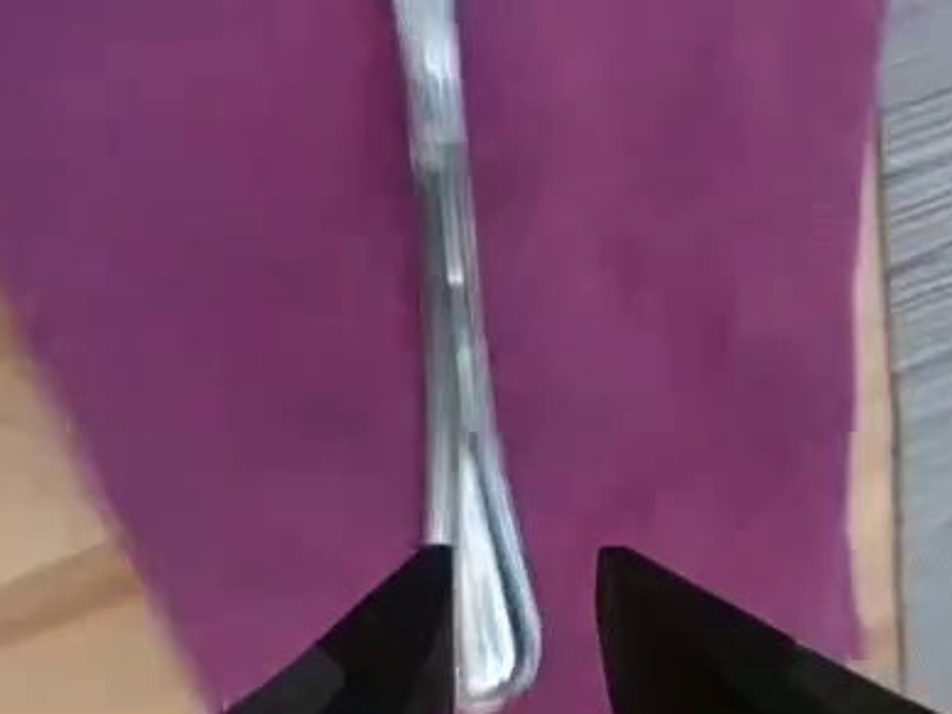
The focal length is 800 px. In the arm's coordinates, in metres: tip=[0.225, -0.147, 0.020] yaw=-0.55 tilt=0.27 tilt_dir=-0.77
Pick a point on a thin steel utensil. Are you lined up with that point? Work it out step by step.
Thin steel utensil: at (472, 523)
Going straight down, the gripper lands at: (482, 497)
Gap right in the image ~ -0.001 m
Gap up in the image ~ -0.006 m
Image right, in the arm's axes = (cos(yaw), sin(yaw)) = (cos(-0.55), sin(-0.55)) = (0.853, -0.523)
Image up, in the arm's axes = (-sin(yaw), cos(yaw)) = (0.523, 0.853)
Move = gap right * image right + gap up * image up = -0.001 * (0.853, -0.523) + (-0.006) * (0.523, 0.853) = (-0.004, -0.005) m
Goal = tip + move = (0.225, -0.147) + (-0.004, -0.005) = (0.221, -0.152) m
Distance to move = sqrt((-0.004)**2 + (-0.005)**2) = 0.006 m
Lined up (within 0.02 m)? 0.006 < 0.02, so yes
